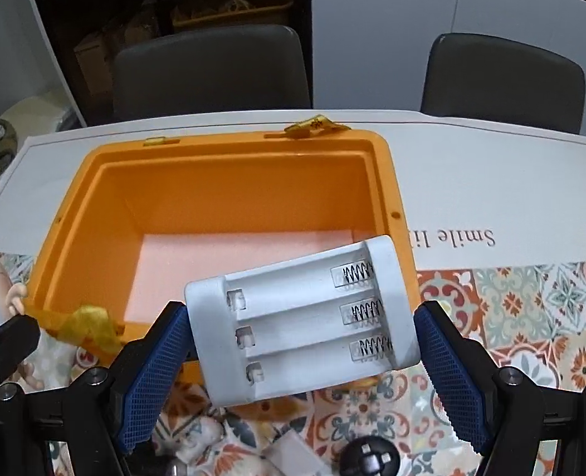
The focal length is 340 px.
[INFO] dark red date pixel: Dark red date not visible
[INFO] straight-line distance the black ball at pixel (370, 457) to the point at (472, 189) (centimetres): 37.2
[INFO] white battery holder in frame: Y
